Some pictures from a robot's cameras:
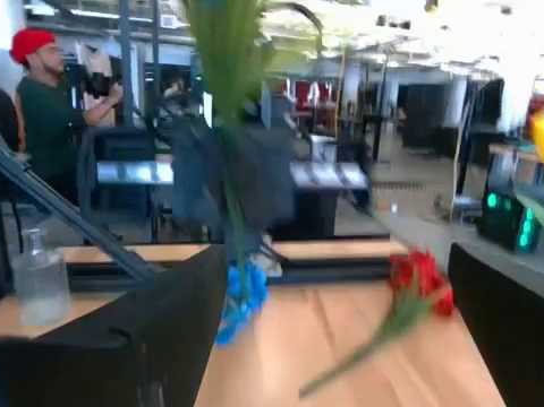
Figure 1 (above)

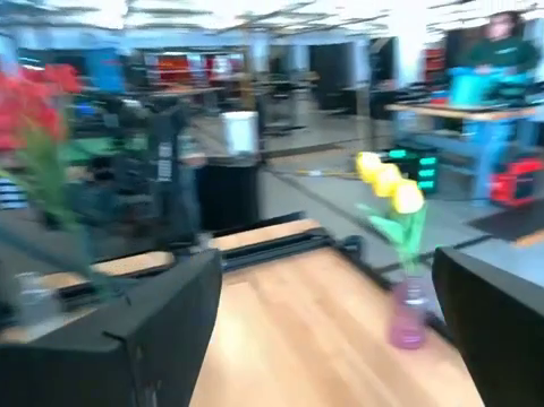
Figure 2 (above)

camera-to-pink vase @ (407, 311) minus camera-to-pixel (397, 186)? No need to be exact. 14 centimetres
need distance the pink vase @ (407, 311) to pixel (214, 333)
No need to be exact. 34 centimetres
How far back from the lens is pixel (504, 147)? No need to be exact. 312 centimetres
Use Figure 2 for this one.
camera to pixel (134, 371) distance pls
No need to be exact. 6 centimetres
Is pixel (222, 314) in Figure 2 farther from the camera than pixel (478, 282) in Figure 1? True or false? True
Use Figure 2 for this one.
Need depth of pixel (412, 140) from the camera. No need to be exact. 353 centimetres
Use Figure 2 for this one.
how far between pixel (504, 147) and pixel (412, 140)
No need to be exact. 81 centimetres
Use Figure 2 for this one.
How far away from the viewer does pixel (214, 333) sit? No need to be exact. 68 centimetres
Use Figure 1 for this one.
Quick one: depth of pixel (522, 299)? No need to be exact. 7 centimetres
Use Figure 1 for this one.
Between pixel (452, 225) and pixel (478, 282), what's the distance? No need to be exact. 387 centimetres
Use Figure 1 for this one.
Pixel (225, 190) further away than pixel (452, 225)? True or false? False
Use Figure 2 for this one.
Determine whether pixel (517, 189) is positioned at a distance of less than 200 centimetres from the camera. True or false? False
